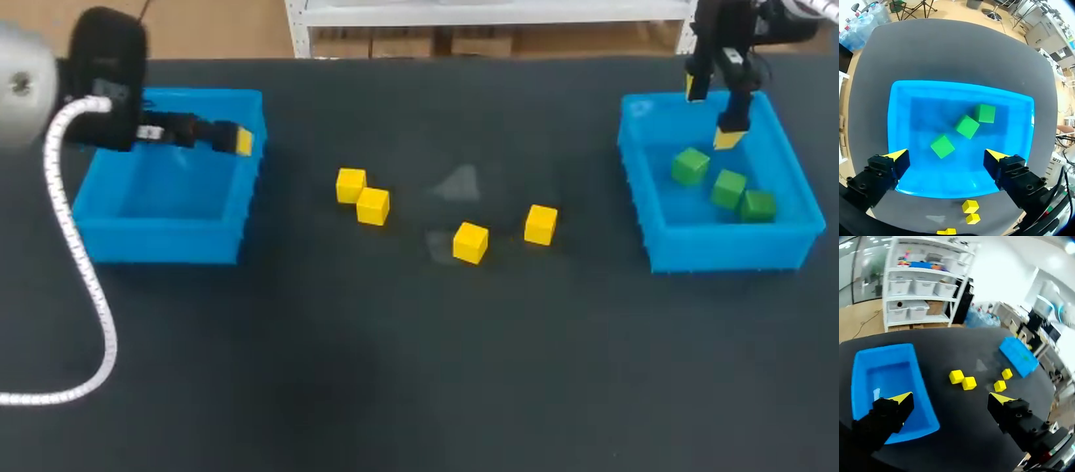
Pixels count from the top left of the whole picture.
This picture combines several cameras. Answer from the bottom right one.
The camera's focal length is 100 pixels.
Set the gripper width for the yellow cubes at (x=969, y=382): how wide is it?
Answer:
4.4 centimeters
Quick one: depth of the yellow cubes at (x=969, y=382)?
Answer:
30.0 centimeters
